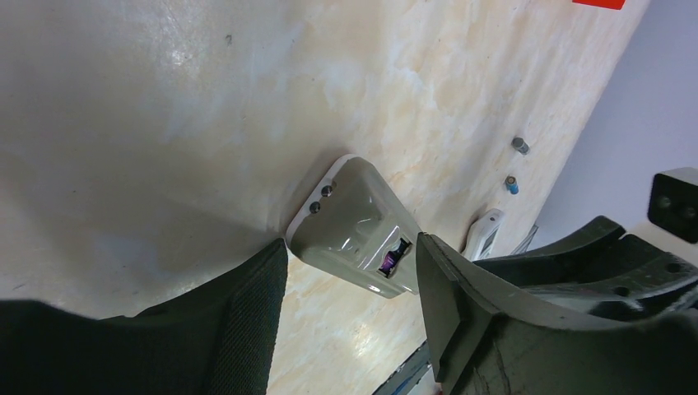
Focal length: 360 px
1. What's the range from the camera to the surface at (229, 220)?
123 mm
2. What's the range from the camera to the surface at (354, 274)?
171 mm
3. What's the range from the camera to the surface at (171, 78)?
87 mm
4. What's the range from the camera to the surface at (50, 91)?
72 mm
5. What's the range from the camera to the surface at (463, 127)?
234 mm
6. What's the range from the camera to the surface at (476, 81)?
217 mm
